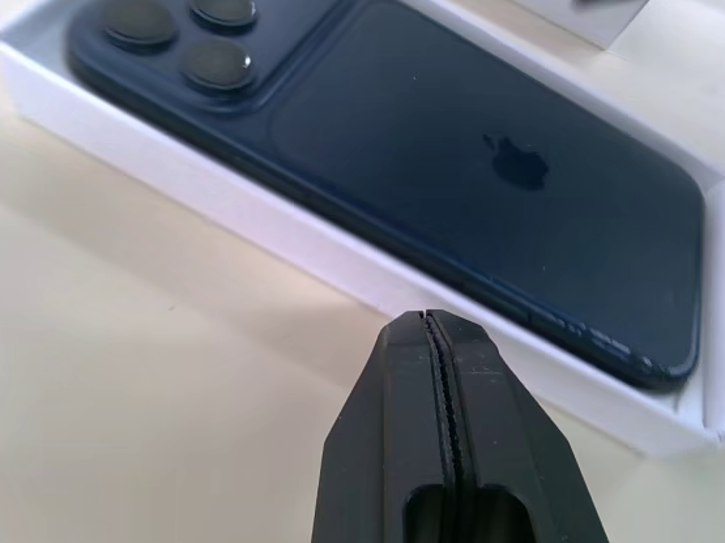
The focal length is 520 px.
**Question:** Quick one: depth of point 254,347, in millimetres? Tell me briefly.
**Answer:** Point 254,347 sits about 109 millimetres away.

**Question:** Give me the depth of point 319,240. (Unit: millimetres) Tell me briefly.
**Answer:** That's 107 millimetres.

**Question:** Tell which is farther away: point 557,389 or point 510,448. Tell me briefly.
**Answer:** Point 557,389 is more distant.

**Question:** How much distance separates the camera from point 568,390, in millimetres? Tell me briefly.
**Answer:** 111 millimetres or so.

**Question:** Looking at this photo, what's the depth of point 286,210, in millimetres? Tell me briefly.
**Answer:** 105 millimetres from the camera.

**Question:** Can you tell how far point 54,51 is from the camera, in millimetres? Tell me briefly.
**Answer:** Estimated at 109 millimetres.

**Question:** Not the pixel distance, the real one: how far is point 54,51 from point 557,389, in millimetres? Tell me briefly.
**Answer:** Somewhere around 130 millimetres.

